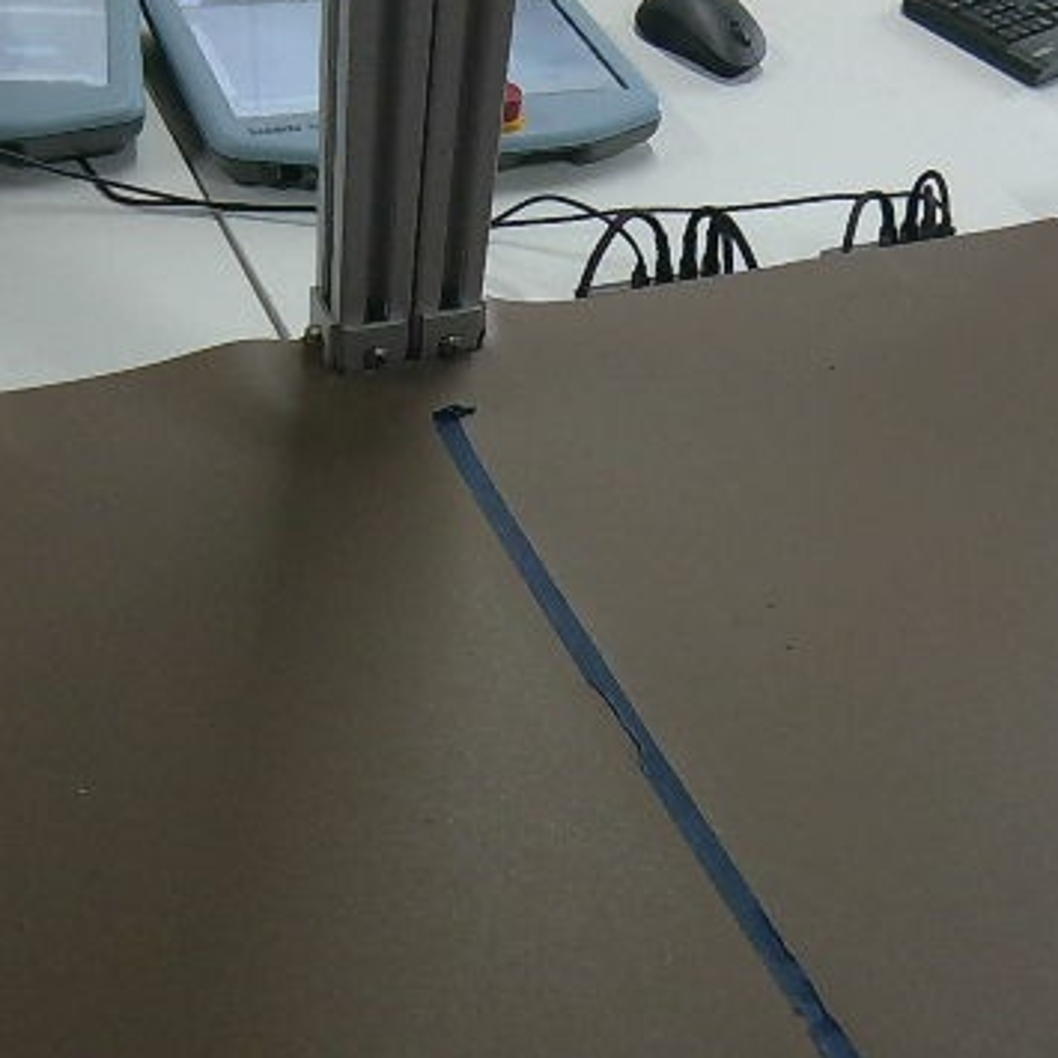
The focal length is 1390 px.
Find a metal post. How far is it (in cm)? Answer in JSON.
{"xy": [406, 108], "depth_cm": 49.1}
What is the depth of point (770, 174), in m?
0.95
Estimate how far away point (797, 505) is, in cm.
56.7
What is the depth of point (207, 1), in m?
0.92
